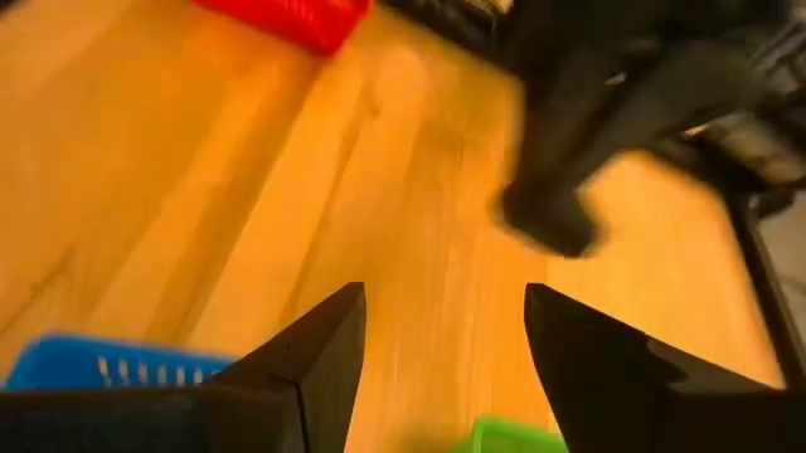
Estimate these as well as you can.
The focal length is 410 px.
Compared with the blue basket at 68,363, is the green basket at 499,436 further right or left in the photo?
right
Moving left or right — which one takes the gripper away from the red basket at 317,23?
right
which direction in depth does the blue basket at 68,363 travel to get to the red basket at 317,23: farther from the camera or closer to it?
farther
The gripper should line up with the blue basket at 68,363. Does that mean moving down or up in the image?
down
